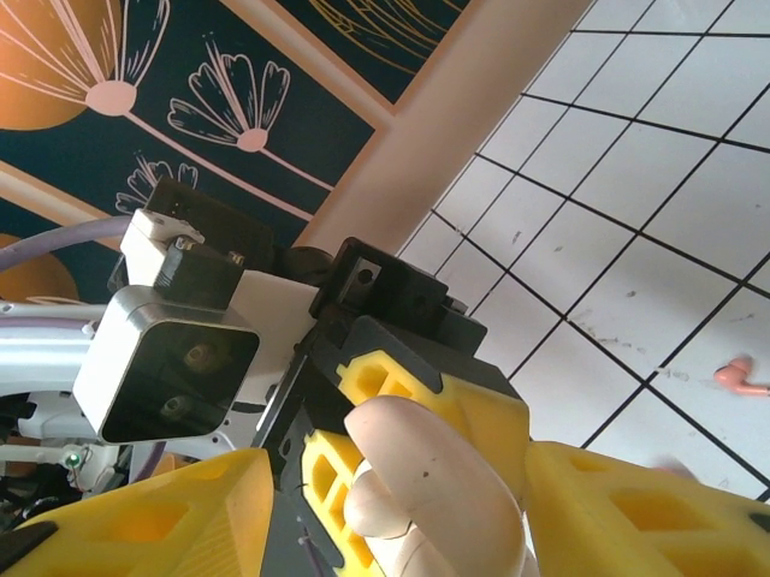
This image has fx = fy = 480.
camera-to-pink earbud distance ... 31.6 cm
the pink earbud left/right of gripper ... right
